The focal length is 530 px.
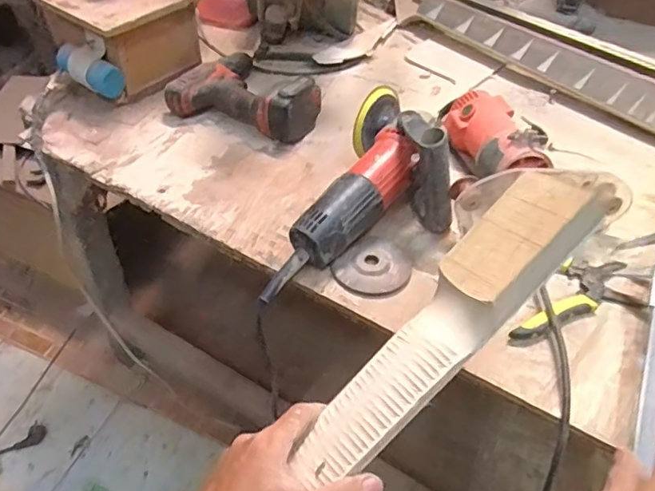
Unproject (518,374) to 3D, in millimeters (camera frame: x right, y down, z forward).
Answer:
(178, 122, 513)

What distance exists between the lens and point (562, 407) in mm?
487

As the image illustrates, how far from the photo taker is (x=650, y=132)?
78.1cm

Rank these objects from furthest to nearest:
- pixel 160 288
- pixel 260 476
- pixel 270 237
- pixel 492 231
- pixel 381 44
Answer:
pixel 160 288 → pixel 381 44 → pixel 270 237 → pixel 492 231 → pixel 260 476

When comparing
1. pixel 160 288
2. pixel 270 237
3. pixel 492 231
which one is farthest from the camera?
pixel 160 288

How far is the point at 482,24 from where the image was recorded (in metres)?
0.915

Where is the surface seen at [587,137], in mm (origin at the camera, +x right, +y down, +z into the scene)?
(370, -153, 805)

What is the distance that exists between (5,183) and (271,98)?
2.710 ft

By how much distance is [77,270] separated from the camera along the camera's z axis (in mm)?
1012

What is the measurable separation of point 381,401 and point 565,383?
211 mm

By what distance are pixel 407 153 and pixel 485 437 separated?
0.846m

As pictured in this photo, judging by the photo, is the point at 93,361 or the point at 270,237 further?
the point at 93,361

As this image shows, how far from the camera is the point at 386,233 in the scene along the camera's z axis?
25.51 inches

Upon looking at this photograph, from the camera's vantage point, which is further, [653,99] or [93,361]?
[93,361]

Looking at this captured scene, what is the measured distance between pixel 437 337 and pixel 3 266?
1.482 m

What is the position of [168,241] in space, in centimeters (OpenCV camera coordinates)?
(-45.2, -1.1, 147.5)

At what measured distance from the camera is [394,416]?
37.6 centimetres

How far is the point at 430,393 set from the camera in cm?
37.9

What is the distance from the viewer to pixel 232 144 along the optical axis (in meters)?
0.754

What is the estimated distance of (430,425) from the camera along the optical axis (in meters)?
1.183

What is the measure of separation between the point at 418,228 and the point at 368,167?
0.099 metres

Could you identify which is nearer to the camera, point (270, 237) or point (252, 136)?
point (270, 237)

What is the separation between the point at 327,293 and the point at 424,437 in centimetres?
74.1
